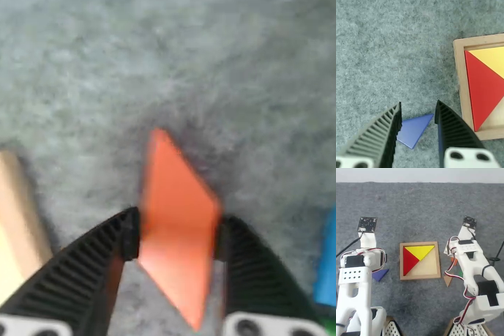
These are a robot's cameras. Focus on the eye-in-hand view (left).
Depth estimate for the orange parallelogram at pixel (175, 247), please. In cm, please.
11.8 centimeters
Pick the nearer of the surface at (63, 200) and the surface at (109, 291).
the surface at (109, 291)
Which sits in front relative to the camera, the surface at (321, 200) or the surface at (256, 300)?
the surface at (256, 300)
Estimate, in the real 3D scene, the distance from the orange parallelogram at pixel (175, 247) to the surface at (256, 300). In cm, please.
4.0 centimeters
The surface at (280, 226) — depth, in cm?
11.9 centimeters
